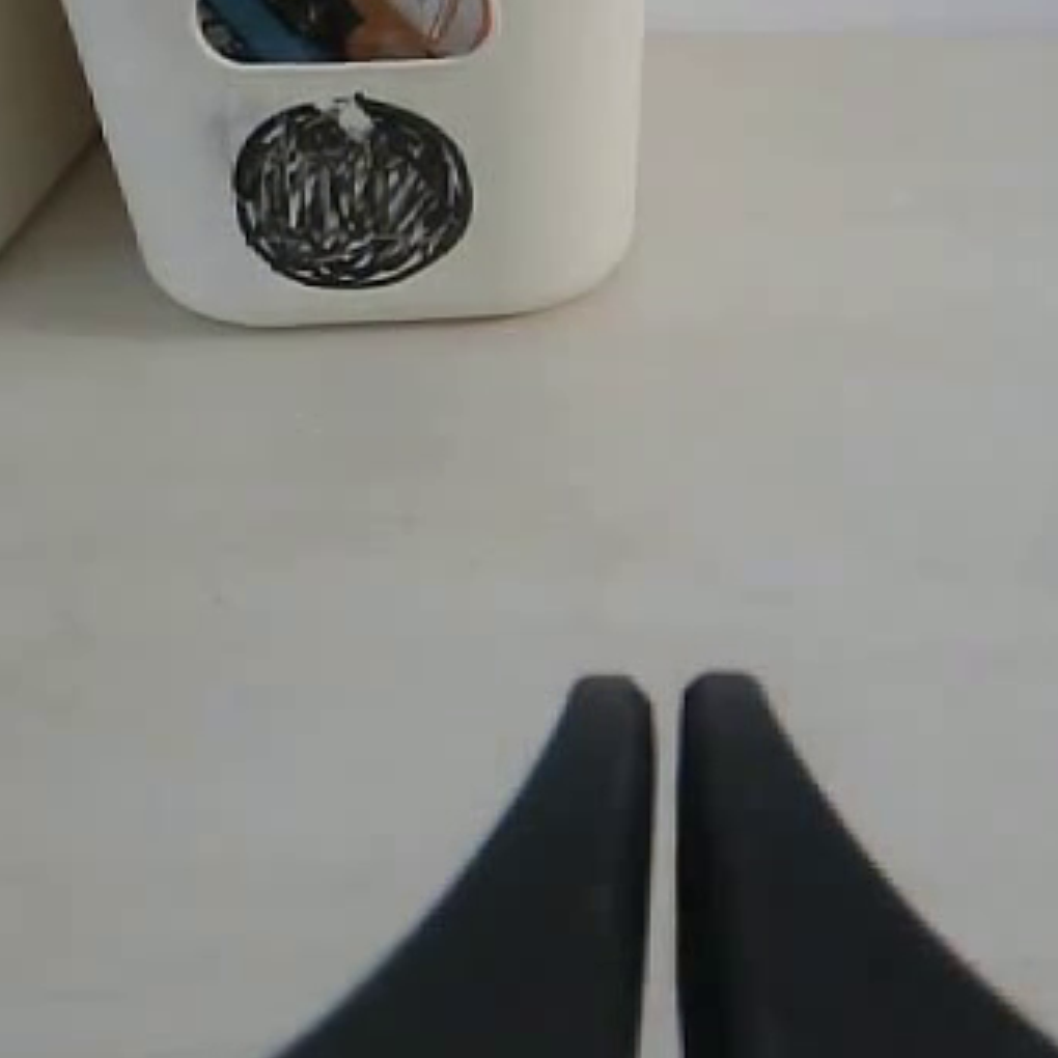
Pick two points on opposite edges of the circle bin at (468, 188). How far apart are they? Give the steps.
True size: about 15.8 cm
Opposite edges: (66, 7), (642, 7)
Apparent size = 642 - 66 = 576 px
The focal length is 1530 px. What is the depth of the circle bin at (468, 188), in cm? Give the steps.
Distance = focal length * true size / apparent size = 1530 * 15.8 / 576 = 42.0 cm
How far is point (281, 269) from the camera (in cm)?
46.2
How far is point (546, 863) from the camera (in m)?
0.087
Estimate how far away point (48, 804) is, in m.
0.332
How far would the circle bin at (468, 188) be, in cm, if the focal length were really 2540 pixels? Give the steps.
Distance = focal length * true size / apparent size = 2540 * 15.8 / 576 = 69.7 cm
